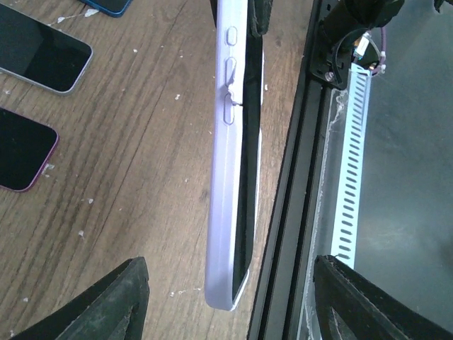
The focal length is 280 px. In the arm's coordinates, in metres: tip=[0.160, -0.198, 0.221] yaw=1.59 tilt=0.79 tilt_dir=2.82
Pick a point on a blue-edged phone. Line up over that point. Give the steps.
Blue-edged phone: pixel (115, 12)
Spot straight below the gripper: (218, 271)
Gap right in the image: about -0.081 m
Gap up in the image: about 0.300 m
Image right, in the arm's axes = (cos(yaw), sin(yaw)) = (cos(1.59), sin(1.59)) = (-0.019, 1.000)
Image up, in the arm's axes = (-sin(yaw), cos(yaw)) = (-1.000, -0.019)
Move = gap right * image right + gap up * image up = -0.081 * (-0.019, 1.000) + 0.300 * (-1.000, -0.019) = (-0.298, -0.087) m
Goal = tip + move = (0.160, -0.198) + (-0.298, -0.087) = (-0.138, -0.285) m
Length of the move = sqrt((-0.298)^2 + (-0.087)^2) = 0.310 m
Lined up to begin with (within 0.02 m)? 0.310 >= 0.02, so no
